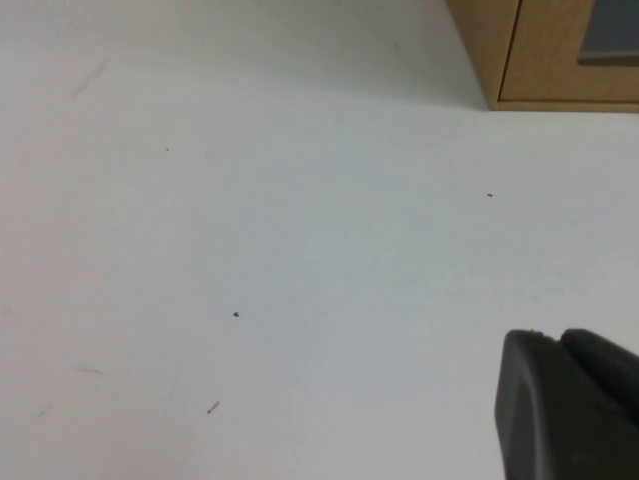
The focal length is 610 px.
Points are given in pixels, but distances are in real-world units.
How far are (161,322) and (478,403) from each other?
0.146 metres

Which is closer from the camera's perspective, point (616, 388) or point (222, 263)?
point (616, 388)

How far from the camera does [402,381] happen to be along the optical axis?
25.8 cm

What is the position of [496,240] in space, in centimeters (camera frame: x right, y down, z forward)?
(9.5, 0.0, 33.0)

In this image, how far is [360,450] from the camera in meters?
0.235

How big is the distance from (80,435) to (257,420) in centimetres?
7.1

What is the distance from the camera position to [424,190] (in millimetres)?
363

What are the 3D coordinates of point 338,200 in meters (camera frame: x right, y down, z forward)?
(0.011, -0.023, 0.357)

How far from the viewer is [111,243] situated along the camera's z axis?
0.327m

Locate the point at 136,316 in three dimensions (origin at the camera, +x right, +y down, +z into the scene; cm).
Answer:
(-8.7, 3.6, 28.9)

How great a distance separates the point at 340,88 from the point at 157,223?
0.187 meters

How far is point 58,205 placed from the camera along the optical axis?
352 millimetres

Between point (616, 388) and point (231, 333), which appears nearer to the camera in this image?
point (616, 388)

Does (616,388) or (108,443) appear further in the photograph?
(108,443)

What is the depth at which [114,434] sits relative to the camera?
0.801 feet

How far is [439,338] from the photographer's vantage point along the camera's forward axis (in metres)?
0.274

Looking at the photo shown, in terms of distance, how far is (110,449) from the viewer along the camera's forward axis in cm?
23.9

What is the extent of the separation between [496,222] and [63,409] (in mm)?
236

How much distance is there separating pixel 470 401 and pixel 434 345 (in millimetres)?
30

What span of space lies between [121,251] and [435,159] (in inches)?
7.73

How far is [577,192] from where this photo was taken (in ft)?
1.181
